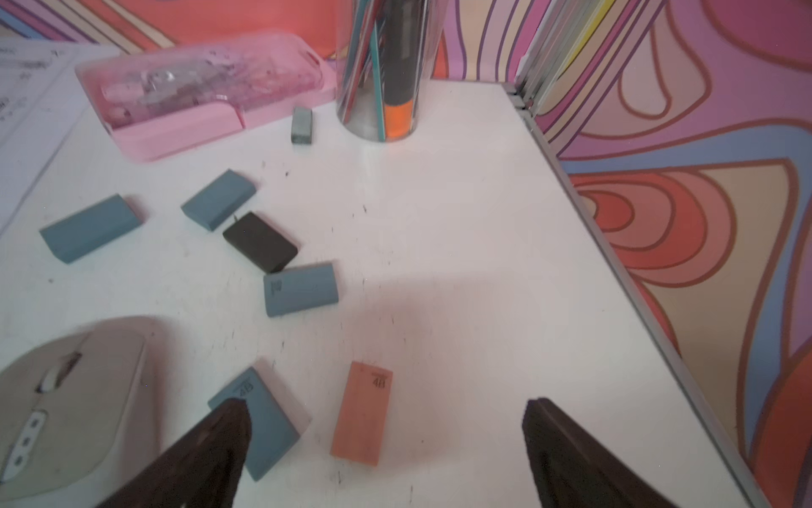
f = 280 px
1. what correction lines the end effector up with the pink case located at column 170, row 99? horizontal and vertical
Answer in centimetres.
left: 19.3 cm / up: 8.9 cm
